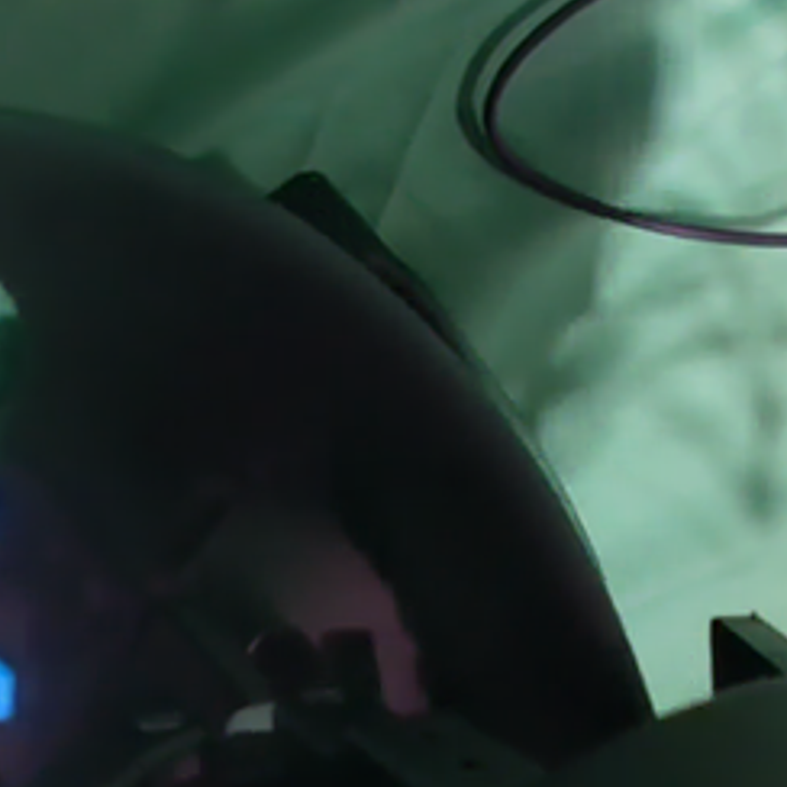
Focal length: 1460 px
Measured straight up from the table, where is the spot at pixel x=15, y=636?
around 13.7 cm
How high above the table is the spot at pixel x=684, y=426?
around 0.0 cm
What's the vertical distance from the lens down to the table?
around 34.4 cm
